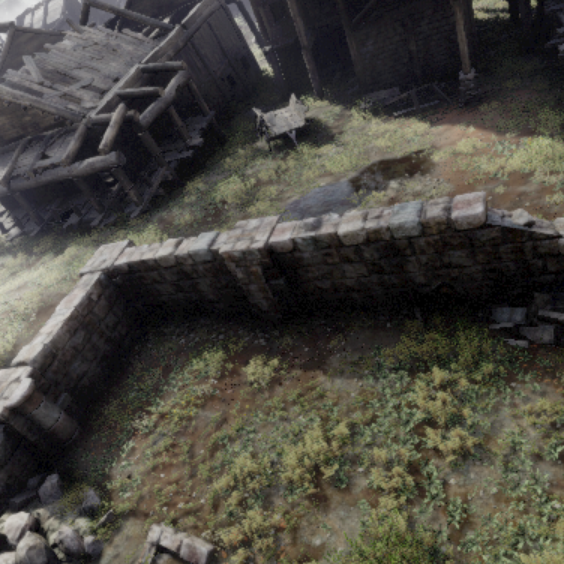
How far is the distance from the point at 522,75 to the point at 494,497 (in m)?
18.5

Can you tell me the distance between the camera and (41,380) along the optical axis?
1133 centimetres

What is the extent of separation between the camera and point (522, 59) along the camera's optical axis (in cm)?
2141

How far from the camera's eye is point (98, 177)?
23.9 metres

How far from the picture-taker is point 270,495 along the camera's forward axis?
883 centimetres

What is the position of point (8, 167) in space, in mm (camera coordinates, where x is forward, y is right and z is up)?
(22663, -12713, 5277)

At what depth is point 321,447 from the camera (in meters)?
9.14

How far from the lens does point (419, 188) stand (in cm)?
1581

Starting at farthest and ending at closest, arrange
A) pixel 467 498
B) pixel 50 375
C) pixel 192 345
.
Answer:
1. pixel 192 345
2. pixel 50 375
3. pixel 467 498

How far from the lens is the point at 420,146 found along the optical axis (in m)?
18.2

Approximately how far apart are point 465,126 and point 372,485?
1458cm

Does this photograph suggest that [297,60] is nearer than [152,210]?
No

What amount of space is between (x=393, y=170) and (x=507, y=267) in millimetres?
8276

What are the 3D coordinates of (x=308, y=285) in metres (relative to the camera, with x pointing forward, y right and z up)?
(12.05, 0.66, -0.12)

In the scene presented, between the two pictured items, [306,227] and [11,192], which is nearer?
[306,227]

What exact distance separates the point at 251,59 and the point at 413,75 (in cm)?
1337

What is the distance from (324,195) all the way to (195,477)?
11151 mm

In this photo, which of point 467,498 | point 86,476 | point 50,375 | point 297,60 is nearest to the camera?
point 467,498

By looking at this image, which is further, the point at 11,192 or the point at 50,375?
the point at 11,192

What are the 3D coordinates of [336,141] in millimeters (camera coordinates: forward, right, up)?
(20688, 2333, 5924)

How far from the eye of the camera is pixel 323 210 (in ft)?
55.0

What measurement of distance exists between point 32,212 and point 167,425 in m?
16.9

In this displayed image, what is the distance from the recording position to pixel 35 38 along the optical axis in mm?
35444
